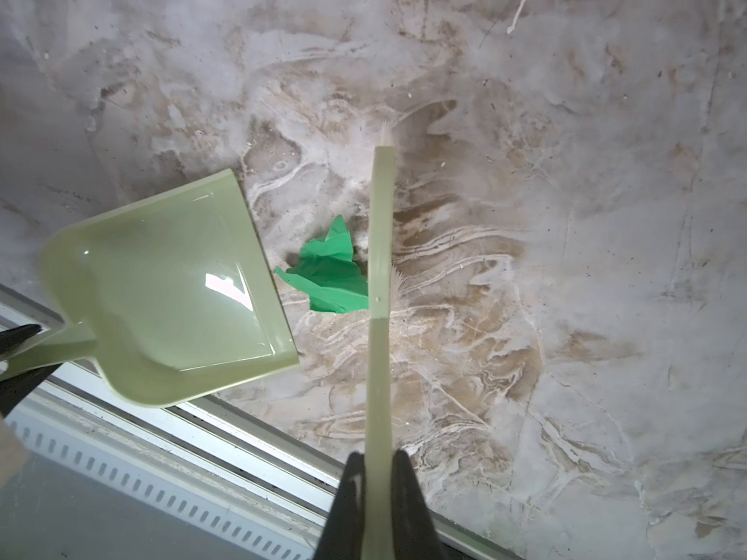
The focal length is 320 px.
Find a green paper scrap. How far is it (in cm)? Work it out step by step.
Location: (330, 271)
Endpoints: (306, 243), (363, 309)
Size in pixels = sqrt((363 - 306)**2 + (309 - 243)**2) = 87 px
True size ~ 5.6 cm
Distance from the camera = focal length * true size / size in pixels = 320 * 5.6 / 87 = 20.6 cm
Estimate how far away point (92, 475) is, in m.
0.292
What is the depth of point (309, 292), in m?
0.215
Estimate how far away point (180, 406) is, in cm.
26.3
